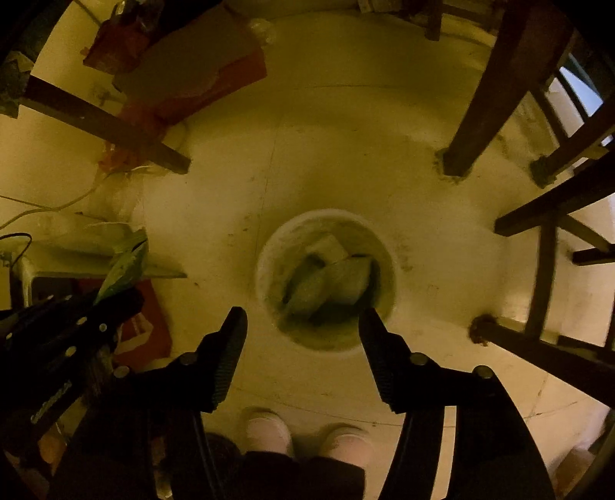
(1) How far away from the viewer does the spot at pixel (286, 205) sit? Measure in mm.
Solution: 499
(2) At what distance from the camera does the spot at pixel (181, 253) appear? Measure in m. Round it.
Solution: 0.57
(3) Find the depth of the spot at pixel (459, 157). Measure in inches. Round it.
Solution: 13
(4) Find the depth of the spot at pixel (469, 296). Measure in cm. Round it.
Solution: 38
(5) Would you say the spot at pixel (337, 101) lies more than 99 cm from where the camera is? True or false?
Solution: false
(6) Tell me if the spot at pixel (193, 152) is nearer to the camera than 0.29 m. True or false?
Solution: false
